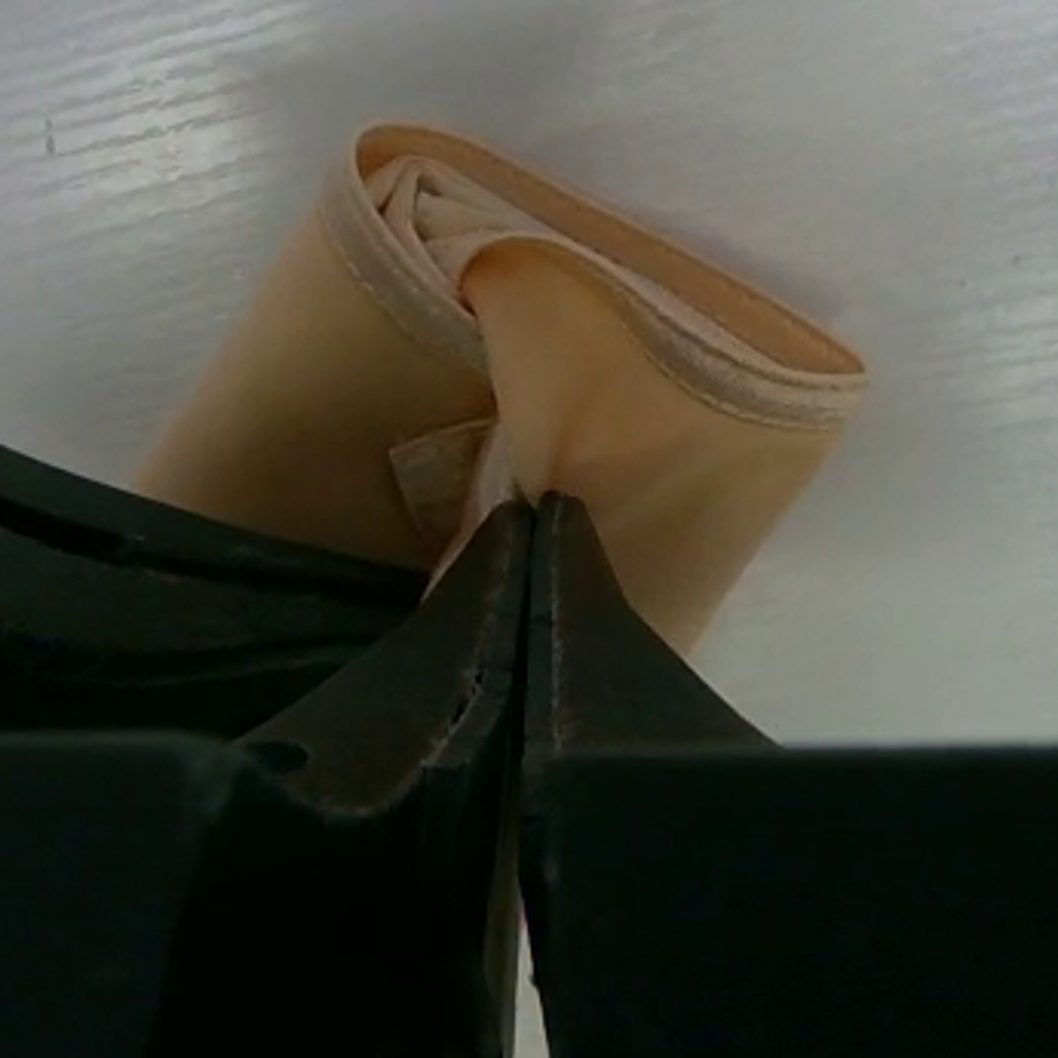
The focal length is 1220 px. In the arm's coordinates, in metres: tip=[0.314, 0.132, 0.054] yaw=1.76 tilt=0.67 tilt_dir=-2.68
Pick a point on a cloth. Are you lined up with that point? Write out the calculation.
Cloth: pixel (464, 341)
Where the gripper would land if lowered vertically: (587, 464)
Error right in the image ≈ -0.009 m
Error up in the image ≈ 0.023 m
Image right, in the arm's axes = (cos(yaw), sin(yaw)) = (cos(1.76), sin(1.76)) = (-0.188, 0.982)
Image up, in the arm's axes = (-sin(yaw), cos(yaw)) = (-0.982, -0.188)
Move = error right × image right + error up × image up = -0.009 × (-0.188, 0.982) + 0.023 × (-0.982, -0.188) = (-0.021, -0.013) m
Goal = tip + move = (0.314, 0.132) + (-0.021, -0.013) = (0.293, 0.119) m
Distance to move = √((-0.021)² + (-0.013)²) = 0.025 m
Lined up (within 0.02 m)? 0.025 ≥ 0.02, so no
